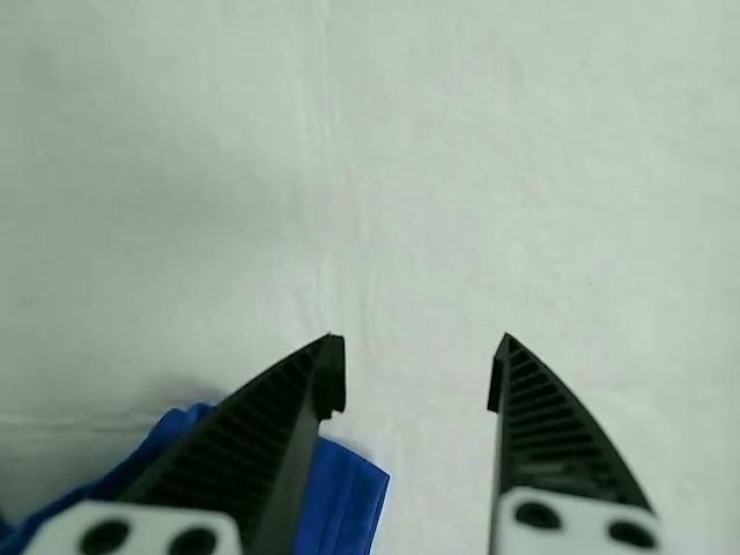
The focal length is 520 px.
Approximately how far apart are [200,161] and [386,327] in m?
0.098

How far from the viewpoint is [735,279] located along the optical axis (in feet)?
0.625

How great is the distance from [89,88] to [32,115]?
0.088ft

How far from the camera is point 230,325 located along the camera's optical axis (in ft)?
0.699

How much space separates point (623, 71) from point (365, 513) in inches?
7.56

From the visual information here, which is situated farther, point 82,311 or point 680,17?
point 82,311

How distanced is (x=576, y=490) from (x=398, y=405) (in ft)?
0.440

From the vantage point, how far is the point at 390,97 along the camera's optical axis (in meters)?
0.192

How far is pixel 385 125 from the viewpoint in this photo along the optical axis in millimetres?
194

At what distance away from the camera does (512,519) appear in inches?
2.89

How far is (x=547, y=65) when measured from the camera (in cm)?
18.5

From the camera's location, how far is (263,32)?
19.4 cm

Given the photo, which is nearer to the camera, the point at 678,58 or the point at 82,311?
the point at 678,58

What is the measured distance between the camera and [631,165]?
0.188 m

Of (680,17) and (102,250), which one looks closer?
(680,17)

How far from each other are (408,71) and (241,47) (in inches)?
2.49

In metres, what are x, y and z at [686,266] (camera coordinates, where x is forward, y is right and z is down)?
(0.191, 0.116, -0.004)

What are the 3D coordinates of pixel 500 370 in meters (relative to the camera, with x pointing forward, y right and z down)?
(0.118, 0.030, 0.021)

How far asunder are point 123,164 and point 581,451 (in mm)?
193

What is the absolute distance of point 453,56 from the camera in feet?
0.617

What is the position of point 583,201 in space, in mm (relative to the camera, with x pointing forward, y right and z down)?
(191, 78, -27)
